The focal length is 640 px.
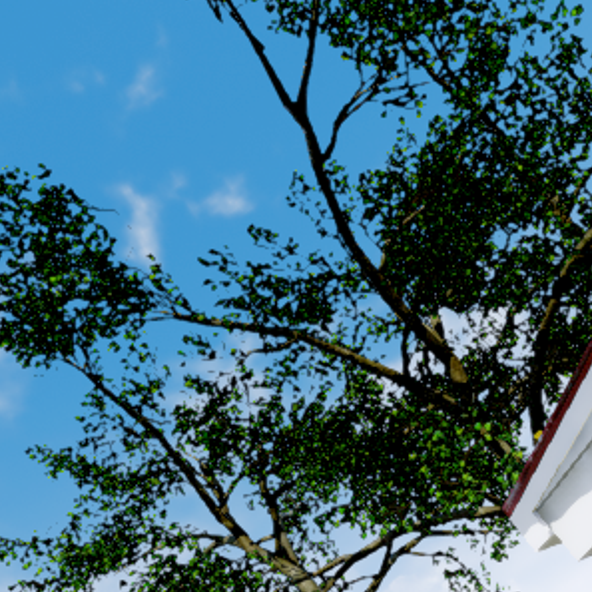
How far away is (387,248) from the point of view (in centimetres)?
1555

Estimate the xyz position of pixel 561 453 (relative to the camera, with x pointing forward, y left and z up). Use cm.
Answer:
(194, -88, -52)

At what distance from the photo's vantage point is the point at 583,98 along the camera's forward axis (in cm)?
2012

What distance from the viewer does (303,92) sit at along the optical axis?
15.9 meters

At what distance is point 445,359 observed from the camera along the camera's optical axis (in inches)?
720

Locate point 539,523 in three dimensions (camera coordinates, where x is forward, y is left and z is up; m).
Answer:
(2.00, -0.84, -0.79)

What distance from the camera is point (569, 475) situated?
1.94 metres

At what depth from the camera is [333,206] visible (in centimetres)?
1747

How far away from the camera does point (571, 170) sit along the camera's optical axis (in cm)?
1392

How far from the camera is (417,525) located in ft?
54.2

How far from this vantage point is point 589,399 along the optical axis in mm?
1859
